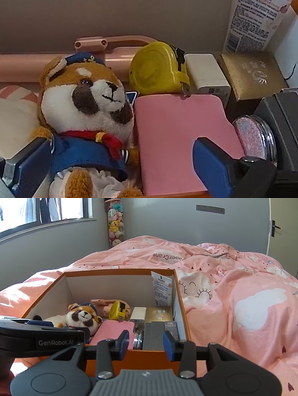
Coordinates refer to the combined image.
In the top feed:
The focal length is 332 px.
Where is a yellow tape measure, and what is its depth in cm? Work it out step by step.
Pixel: (157, 67)
Edge pixels: (129, 68), (185, 67)
Size in pixels = √((185 - 129)² + (68 - 67)²) = 56 px
Actual size ≈ 5.2 cm
Distance = focal length × actual size / size in pixels = 332 × 5.2 / 56 = 30.8 cm
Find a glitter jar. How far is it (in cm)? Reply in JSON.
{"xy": [257, 132], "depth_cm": 22.4}
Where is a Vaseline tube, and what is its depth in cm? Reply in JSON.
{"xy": [255, 15], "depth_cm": 30.6}
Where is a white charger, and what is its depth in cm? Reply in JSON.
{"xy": [207, 72], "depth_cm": 30.5}
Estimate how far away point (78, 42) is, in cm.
31.8
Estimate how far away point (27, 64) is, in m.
0.31
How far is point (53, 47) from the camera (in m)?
0.33
